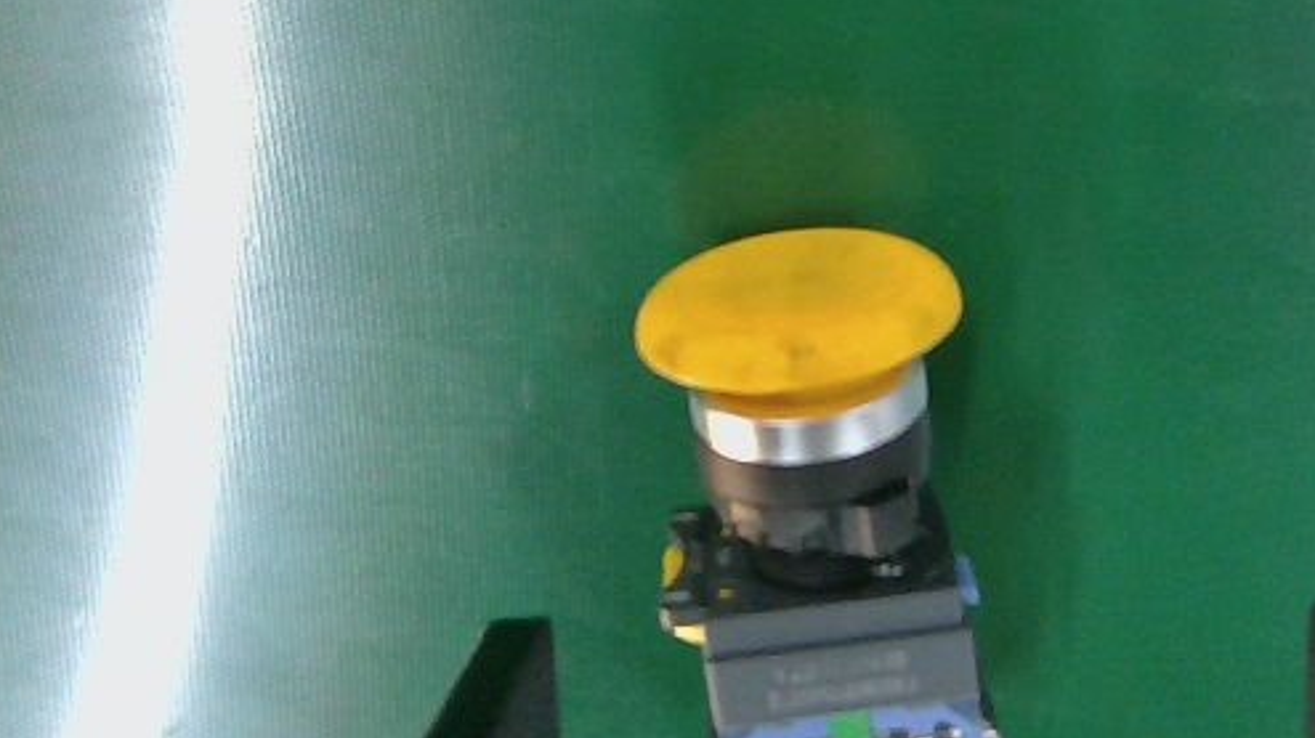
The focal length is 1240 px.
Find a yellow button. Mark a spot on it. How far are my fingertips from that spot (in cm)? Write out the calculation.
Where the fingertips would meet: pixel (922, 635), depth: about 16.0 cm
Yellow button: pixel (787, 322), depth: about 15.2 cm
Ahead = object depth - fingertip depth = 15.2 - 16.0 = -0.8 cm
Right of the fingertips: about -1.7 cm
Down from the fingertips: about -4.1 cm
Distance = sqrt(ahead^2 + right^2 + down^2) = sqrt((-0.8)^2 + (-1.7)^2 + (-4.1)^2) = 4.5 cm
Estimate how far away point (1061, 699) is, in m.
0.184
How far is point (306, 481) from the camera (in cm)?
17.3
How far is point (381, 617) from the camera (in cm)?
17.7
